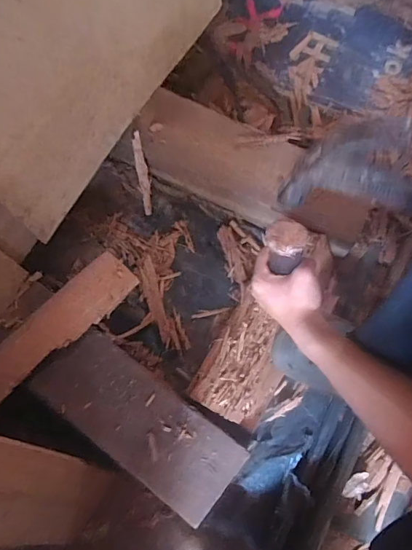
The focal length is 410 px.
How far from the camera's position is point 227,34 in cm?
84.3

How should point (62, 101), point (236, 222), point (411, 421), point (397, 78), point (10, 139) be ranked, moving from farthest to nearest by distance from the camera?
point (397, 78) → point (236, 222) → point (62, 101) → point (10, 139) → point (411, 421)

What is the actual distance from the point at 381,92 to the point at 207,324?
0.539 metres

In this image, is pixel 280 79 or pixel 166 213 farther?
pixel 280 79

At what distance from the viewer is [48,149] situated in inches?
21.82

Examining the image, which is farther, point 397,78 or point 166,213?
point 397,78

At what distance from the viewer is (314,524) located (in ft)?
1.691

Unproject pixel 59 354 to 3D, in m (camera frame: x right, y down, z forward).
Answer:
(-0.193, 0.112, 0.537)

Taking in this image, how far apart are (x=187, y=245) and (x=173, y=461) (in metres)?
0.328

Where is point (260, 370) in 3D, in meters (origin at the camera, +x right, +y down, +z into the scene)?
(0.077, 0.137, 0.543)

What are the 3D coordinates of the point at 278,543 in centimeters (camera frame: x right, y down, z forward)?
(10.1, 37.3, 50.1)

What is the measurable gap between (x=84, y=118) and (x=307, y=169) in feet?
1.182

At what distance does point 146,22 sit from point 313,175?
416mm

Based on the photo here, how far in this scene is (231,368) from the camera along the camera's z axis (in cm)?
54.4

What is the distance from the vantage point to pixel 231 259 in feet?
2.180

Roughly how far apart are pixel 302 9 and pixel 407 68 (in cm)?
22.8

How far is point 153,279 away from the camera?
2.120ft

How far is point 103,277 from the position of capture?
0.567 meters

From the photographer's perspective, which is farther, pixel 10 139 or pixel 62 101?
pixel 62 101

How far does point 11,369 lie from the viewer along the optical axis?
1.719 ft

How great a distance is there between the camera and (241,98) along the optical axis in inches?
31.44

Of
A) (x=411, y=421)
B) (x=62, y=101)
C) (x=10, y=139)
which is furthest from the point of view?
(x=62, y=101)

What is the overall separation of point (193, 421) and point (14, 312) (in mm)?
288
